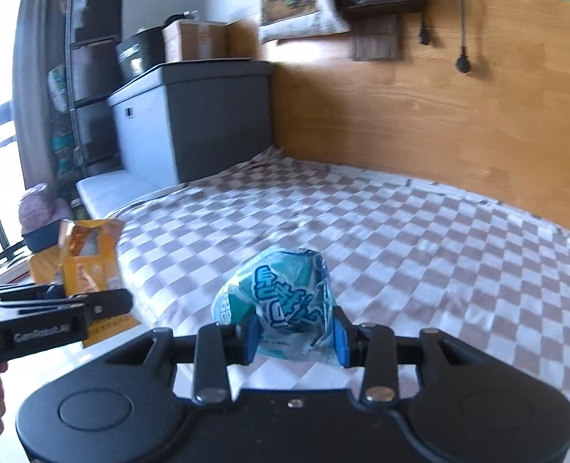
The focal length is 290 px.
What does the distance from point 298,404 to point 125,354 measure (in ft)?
0.179

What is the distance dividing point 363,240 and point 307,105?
501mm

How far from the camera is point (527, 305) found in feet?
0.944

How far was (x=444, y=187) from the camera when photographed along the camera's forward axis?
0.589 metres

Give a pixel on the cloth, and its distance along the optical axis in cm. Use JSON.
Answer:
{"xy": [407, 243], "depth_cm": 45.6}

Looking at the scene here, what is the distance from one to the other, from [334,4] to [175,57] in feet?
1.991

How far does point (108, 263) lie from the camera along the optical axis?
198 mm

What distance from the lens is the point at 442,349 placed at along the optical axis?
7.5 cm

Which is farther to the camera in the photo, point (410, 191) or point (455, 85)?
point (410, 191)

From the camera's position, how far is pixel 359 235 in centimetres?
49.2

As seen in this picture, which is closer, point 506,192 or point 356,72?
point 506,192

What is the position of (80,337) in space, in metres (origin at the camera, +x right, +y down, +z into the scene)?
(-0.115, 0.057, 0.122)

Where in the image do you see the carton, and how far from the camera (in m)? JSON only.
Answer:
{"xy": [90, 259], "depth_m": 0.185}

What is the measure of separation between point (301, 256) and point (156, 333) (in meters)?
0.077

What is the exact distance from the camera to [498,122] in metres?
0.442

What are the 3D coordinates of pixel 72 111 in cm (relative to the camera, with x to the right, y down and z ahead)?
(-99.9, -56.7, 98.1)

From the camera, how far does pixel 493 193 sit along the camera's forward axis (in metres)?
0.510

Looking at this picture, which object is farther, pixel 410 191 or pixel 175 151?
pixel 175 151

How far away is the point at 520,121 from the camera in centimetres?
40.5

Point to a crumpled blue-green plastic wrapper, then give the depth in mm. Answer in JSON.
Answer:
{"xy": [280, 301], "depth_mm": 125}
